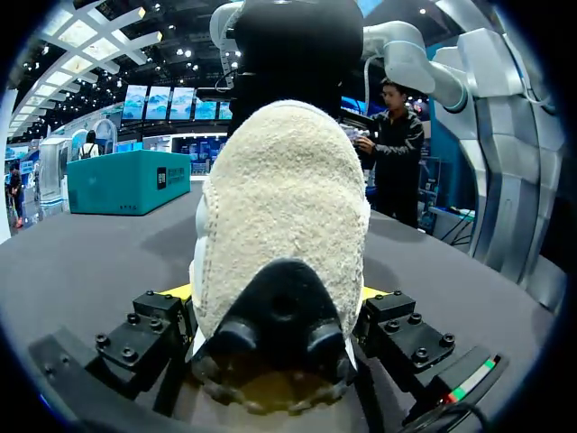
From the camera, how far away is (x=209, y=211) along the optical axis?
0.063 metres

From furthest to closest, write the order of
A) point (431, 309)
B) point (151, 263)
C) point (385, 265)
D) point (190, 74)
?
point (190, 74) → point (385, 265) → point (151, 263) → point (431, 309)

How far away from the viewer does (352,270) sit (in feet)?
0.202

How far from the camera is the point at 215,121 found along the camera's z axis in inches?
171.04

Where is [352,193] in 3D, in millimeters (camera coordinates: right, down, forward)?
(25, -8, 66)

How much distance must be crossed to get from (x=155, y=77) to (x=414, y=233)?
611.3 centimetres

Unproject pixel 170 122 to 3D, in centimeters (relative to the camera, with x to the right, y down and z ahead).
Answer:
(-302.9, -254.0, 406.5)

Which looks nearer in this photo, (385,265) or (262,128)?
(262,128)

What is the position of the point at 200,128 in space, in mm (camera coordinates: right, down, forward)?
(-2165, -2306, 4325)

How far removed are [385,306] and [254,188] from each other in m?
0.069

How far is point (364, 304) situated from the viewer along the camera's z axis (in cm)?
7.4

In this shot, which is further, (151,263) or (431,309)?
(151,263)

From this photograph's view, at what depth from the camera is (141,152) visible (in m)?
0.291

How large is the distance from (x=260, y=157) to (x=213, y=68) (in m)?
5.351

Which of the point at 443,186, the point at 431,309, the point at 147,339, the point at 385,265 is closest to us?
the point at 147,339

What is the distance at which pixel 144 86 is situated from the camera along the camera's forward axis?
3.401 meters

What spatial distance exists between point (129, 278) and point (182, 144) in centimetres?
533.5

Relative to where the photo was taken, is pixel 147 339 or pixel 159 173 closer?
pixel 147 339

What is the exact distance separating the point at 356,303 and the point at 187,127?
544.8cm

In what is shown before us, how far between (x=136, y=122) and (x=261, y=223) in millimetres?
6167

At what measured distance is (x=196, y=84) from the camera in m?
3.690

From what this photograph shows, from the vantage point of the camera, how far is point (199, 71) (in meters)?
3.502

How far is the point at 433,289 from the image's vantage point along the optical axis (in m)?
0.145
